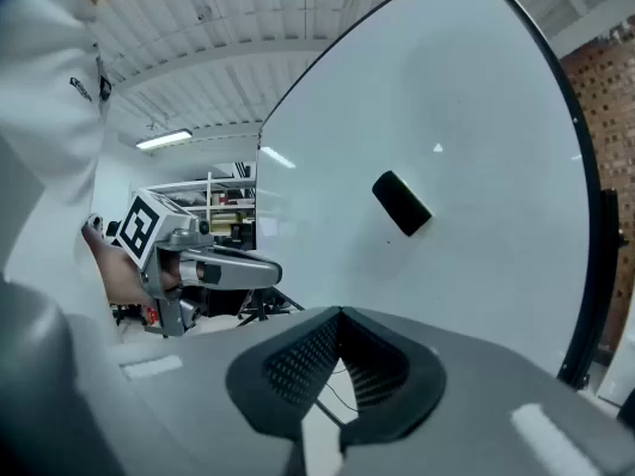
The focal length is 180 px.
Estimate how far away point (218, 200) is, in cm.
245.0
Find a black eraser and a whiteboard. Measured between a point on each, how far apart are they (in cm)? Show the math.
Black eraser: pixel (396, 197), depth ≈ 32.9 cm
Whiteboard: pixel (441, 90), depth ≈ 26.1 cm
Offset across the image ≈ 20.6 cm
Depth offset = 32.9 − 26.1 = 6.8 cm
Total distance = √(offset across the image² + depth offset²) = √(20.6² + 6.8²) = 21.7 cm
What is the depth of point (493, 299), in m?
0.21
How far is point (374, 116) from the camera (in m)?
0.36
